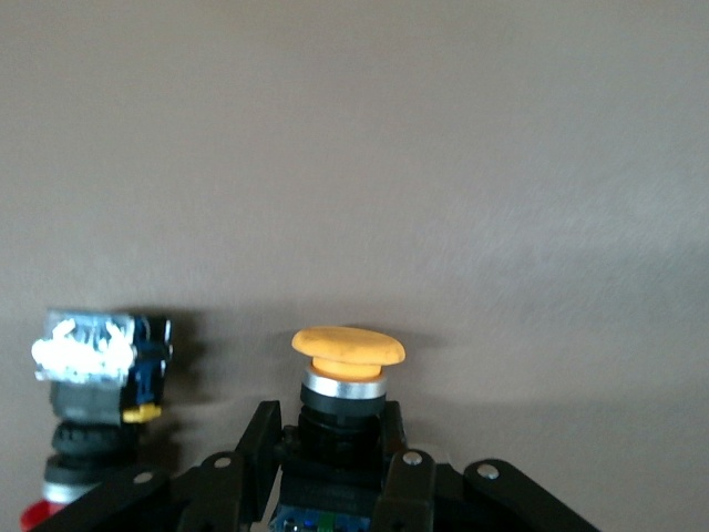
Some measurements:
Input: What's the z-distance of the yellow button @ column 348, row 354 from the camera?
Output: approximately 0.138 meters
